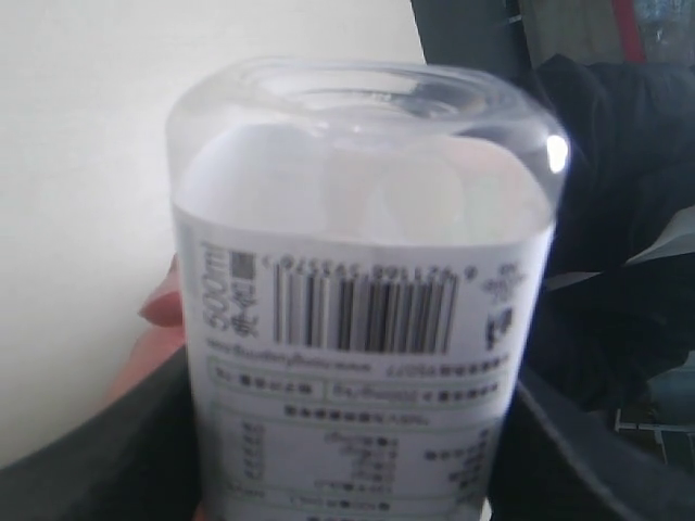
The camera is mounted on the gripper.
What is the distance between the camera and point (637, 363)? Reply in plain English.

25.8 in, roughly.

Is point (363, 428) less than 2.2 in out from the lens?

No.

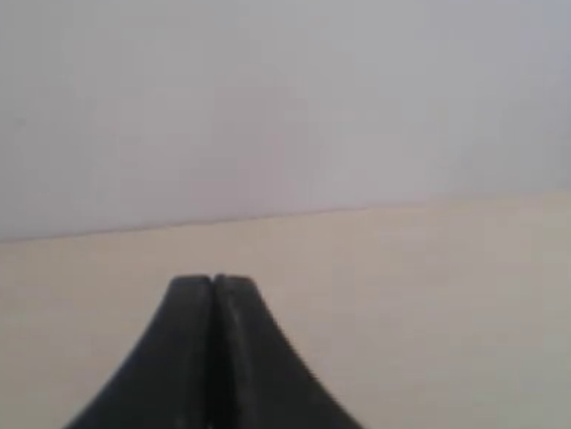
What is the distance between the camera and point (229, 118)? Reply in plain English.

28.9 in, roughly.

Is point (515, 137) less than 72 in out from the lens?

Yes.

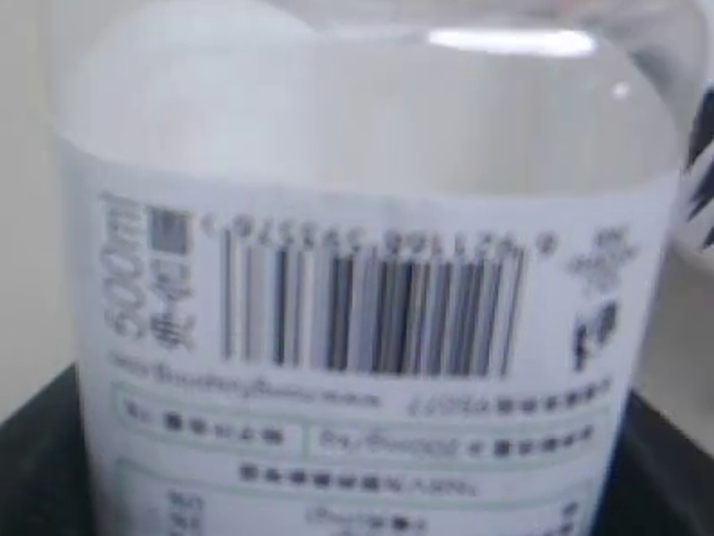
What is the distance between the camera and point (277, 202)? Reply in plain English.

2.7 in, roughly.

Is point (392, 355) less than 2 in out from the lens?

No.

